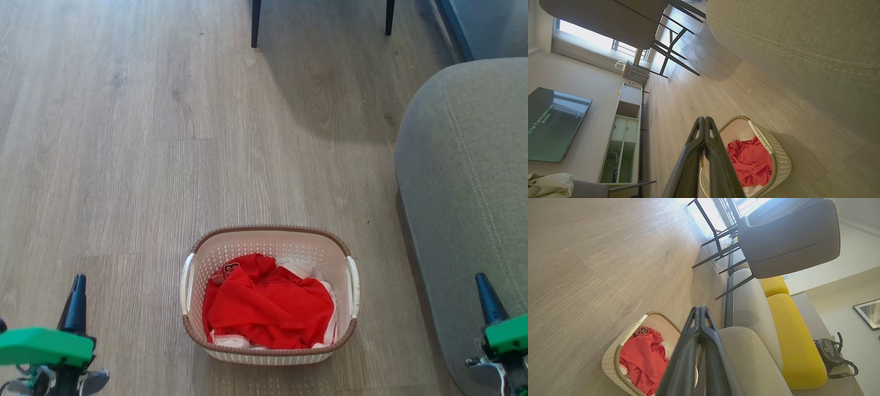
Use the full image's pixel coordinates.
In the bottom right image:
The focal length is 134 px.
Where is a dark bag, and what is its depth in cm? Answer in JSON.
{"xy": [829, 352], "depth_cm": 147.3}
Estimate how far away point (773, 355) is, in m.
0.96
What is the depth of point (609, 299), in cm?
49.6
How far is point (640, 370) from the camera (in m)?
0.43
